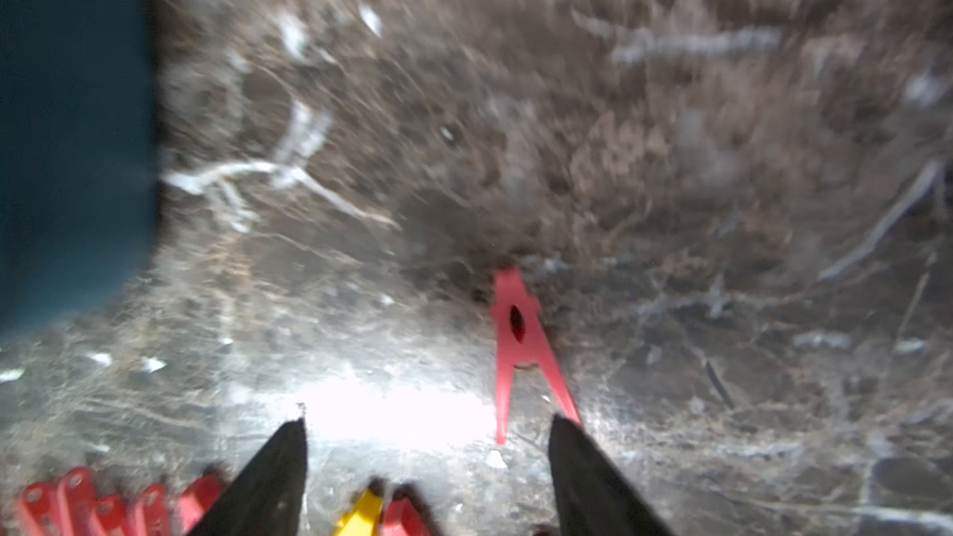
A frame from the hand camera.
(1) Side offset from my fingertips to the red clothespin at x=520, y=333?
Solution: right 3.2 cm
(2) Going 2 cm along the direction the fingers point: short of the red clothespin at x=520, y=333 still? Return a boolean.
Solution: true
